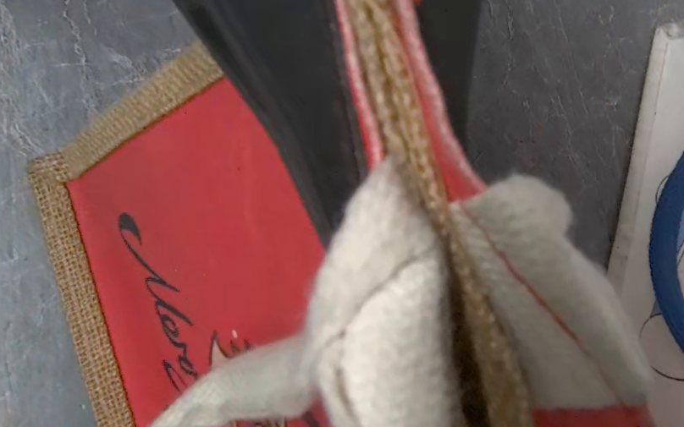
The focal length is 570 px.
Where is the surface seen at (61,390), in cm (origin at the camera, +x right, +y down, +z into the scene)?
(-11.4, 7.0, 29.6)

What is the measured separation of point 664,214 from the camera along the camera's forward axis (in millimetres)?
299

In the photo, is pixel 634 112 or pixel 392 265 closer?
pixel 392 265

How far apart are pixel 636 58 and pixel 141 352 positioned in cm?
34.2

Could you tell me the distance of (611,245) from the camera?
1.159 ft

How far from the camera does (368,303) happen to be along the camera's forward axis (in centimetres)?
7.7

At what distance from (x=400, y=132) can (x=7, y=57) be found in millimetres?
279

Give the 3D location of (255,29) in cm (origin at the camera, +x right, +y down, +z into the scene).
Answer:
(-1.0, -2.2, 7.7)

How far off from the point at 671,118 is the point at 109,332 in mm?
332

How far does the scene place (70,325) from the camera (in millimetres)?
284

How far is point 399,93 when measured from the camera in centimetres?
8.0

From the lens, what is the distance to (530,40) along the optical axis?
0.357 metres

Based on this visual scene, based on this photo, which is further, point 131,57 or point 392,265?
point 131,57

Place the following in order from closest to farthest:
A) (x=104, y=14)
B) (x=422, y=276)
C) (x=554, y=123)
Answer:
(x=422, y=276) → (x=104, y=14) → (x=554, y=123)

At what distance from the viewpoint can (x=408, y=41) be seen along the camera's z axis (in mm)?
79

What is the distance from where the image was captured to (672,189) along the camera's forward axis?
0.983 ft

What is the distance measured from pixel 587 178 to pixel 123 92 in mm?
266

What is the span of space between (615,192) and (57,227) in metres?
0.306

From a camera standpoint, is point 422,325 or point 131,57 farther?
point 131,57

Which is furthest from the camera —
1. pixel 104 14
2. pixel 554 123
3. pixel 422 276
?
pixel 554 123

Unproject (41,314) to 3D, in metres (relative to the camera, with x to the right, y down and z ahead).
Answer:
(-0.123, 0.039, 0.298)

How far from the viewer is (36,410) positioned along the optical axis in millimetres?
294
